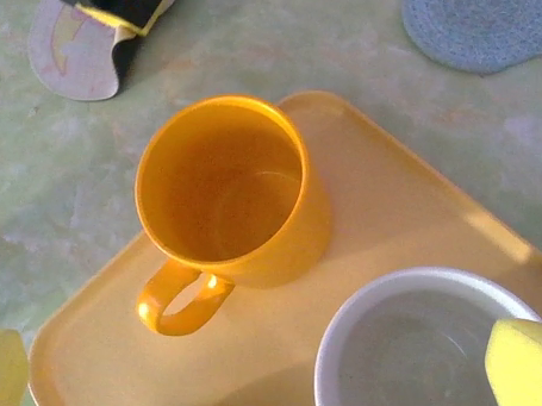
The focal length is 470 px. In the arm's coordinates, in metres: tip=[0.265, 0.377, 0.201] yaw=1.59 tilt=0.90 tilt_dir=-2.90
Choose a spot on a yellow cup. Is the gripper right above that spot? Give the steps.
Yellow cup: at (225, 182)
Where the gripper would land: (319, 360)
Error right in the image ≈ -0.063 m
Error up in the image ≈ 0.107 m
Image right, in the arm's axes = (cos(yaw), sin(yaw)) = (cos(1.59), sin(1.59)) = (-0.019, 1.000)
Image up, in the arm's axes = (-sin(yaw), cos(yaw)) = (-1.000, -0.019)
Move = error right * image right + error up * image up = -0.063 * (-0.019, 1.000) + 0.107 * (-1.000, -0.019) = (-0.106, -0.065) m
Target = tip + move = (0.265, 0.377) + (-0.106, -0.065) = (0.159, 0.312) m
Length of the move = sqrt((-0.106)^2 + (-0.065)^2) = 0.124 m
Lined up (within 0.02 m)? 0.124 >= 0.02, so no
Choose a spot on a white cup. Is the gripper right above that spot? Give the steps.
White cup: at (423, 356)
Where the gripper would land: (319, 360)
Error right in the image ≈ 0.039 m
Error up in the image ≈ 0.003 m
Image right, in the arm's axes = (cos(yaw), sin(yaw)) = (cos(1.59), sin(1.59)) = (-0.019, 1.000)
Image up, in the arm's axes = (-sin(yaw), cos(yaw)) = (-1.000, -0.019)
Move = error right * image right + error up * image up = 0.039 * (-0.019, 1.000) + 0.003 * (-1.000, -0.019) = (-0.004, 0.039) m
Target = tip + move = (0.265, 0.377) + (-0.004, 0.039) = (0.261, 0.416) m
Length of the move = sqrt((-0.004)^2 + 0.039^2) = 0.039 m
Lined up (within 0.02 m)? 0.039 >= 0.02, so no
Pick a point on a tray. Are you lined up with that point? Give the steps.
Tray: at (423, 177)
Where the gripper would land: (319, 360)
Error right in the image ≈ 0.055 m
Error up in the image ≈ 0.101 m
Image right, in the arm's axes = (cos(yaw), sin(yaw)) = (cos(1.59), sin(1.59)) = (-0.019, 1.000)
Image up, in the arm's axes = (-sin(yaw), cos(yaw)) = (-1.000, -0.019)
Move = error right * image right + error up * image up = 0.055 * (-0.019, 1.000) + 0.101 * (-1.000, -0.019) = (-0.102, 0.053) m
Target = tip + move = (0.265, 0.377) + (-0.102, 0.053) = (0.163, 0.430) m
Length of the move = sqrt((-0.102)^2 + 0.053^2) = 0.115 m
Lined up (within 0.02 m)? 0.115 >= 0.02, so no
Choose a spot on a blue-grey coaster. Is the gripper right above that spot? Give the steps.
Blue-grey coaster: at (488, 4)
Where the gripper would land: (319, 360)
Error right in the image ≈ 0.116 m
Error up in the image ≈ 0.217 m
Image right, in the arm's axes = (cos(yaw), sin(yaw)) = (cos(1.59), sin(1.59)) = (-0.019, 1.000)
Image up, in the arm's axes = (-sin(yaw), cos(yaw)) = (-1.000, -0.019)
Move = error right * image right + error up * image up = 0.116 * (-0.019, 1.000) + 0.217 * (-1.000, -0.019) = (-0.219, 0.112) m
Target = tip + move = (0.265, 0.377) + (-0.219, 0.112) = (0.046, 0.489) m
Length of the move = sqrt((-0.219)^2 + 0.112^2) = 0.246 m
Lined up (within 0.02 m)? 0.246 >= 0.02, so no
